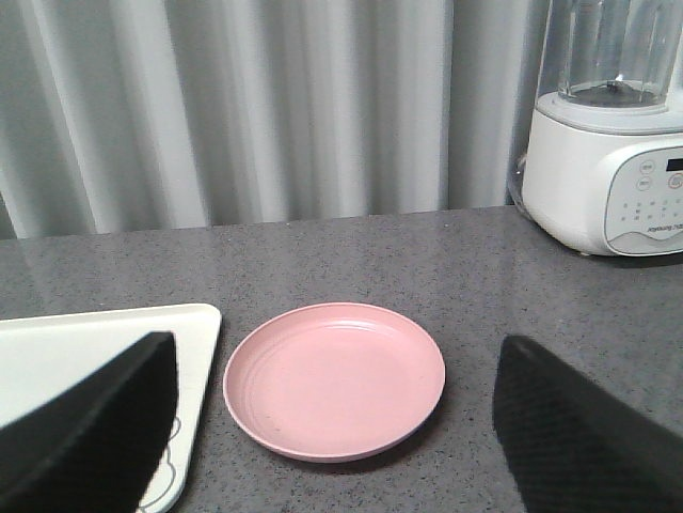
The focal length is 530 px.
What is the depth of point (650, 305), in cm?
57.7
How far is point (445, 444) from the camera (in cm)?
42.7
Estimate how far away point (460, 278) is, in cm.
64.7
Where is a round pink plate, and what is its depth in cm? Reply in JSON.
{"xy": [331, 382], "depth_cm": 48.8}
